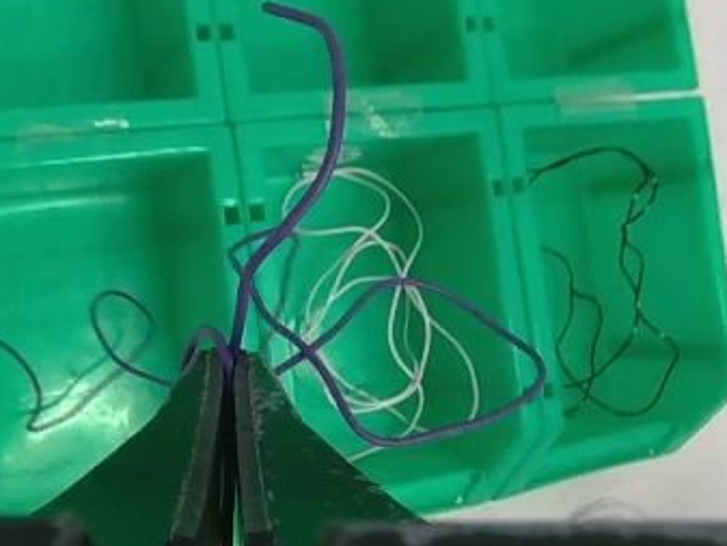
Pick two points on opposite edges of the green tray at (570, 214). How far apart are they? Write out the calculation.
Real size ≈ 17.2 cm
Opposite edges: (620, 109), (624, 461)
Size in pixels = √((624 − 620)² + (461 − 109)²) = 352 px
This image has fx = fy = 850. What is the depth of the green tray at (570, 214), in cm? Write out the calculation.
Depth = focal length × real size ÷ size in pixels = 850 × 17.2 ÷ 352 = 41.5 cm
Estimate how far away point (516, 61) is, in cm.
45.2
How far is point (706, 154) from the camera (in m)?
0.398
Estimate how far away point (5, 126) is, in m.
0.300
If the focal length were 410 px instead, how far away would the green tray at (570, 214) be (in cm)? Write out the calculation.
Depth = focal length × real size ÷ size in pixels = 410 × 17.2 ÷ 352 = 20.0 cm
